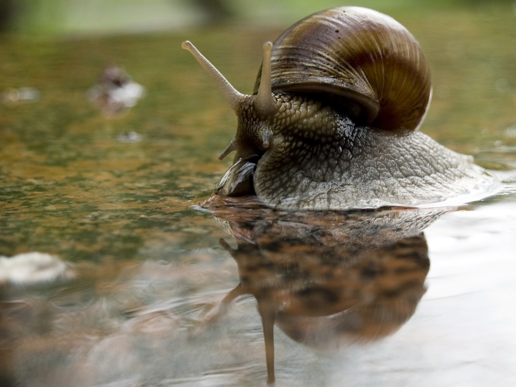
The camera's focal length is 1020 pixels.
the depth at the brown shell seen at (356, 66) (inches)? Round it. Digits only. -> 9
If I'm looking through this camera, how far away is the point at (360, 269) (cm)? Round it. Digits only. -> 19
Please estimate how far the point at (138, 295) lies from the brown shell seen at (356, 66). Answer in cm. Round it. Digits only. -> 9
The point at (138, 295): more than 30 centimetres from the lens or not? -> no
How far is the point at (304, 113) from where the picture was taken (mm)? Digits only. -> 235
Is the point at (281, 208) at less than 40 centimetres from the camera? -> yes
